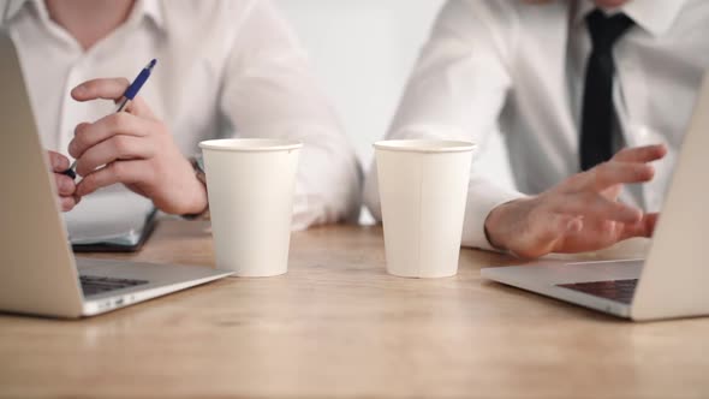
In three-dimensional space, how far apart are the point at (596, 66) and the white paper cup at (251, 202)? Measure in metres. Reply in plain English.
Between the point at (596, 66) and the white paper cup at (251, 202), the distance is 0.61m.
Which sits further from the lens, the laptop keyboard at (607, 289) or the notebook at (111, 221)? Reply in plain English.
Of the notebook at (111, 221) and the laptop keyboard at (607, 289), the one sitting further away is the notebook.
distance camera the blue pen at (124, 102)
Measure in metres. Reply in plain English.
Along the camera's viewing axis, the blue pen at (124, 102) is 1.25m out.
